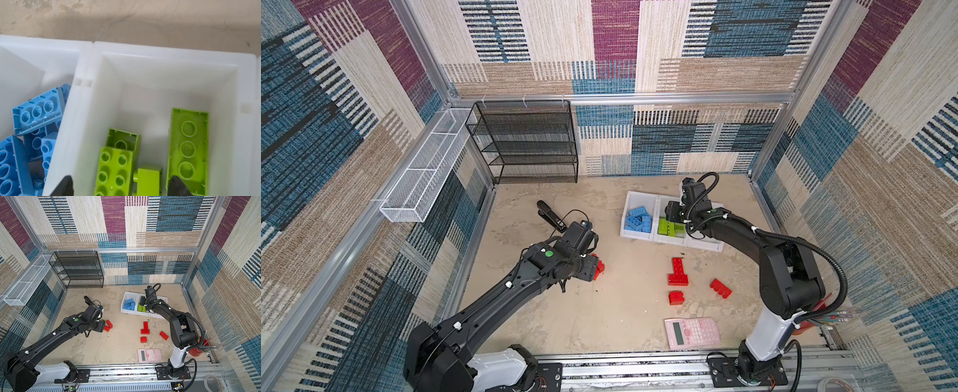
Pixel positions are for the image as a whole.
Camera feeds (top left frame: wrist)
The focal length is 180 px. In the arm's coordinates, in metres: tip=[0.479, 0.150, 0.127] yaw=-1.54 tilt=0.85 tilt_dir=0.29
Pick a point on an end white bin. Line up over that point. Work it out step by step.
End white bin: at (1, 50)
Going straight down, the gripper lands at: (141, 177)
Gap right in the picture ≈ -0.138 m
Gap up in the picture ≈ 0.117 m
Picture right, in the arm's axes = (cos(yaw), sin(yaw)) = (cos(-1.54), sin(-1.54)) = (0.031, -1.000)
Picture up, in the arm's axes = (-sin(yaw), cos(yaw)) = (1.000, 0.031)
Move = gap right × picture right + gap up × picture up = -0.138 × (0.031, -1.000) + 0.117 × (1.000, 0.031) = (0.113, 0.142) m
Goal = tip + move = (0.479, 0.150) + (0.113, 0.142) = (0.592, 0.292) m
Distance to move = √(0.113² + 0.142²) = 0.181 m
Lined up before the move (within 0.02 m)? 0.181 ≥ 0.02, so no
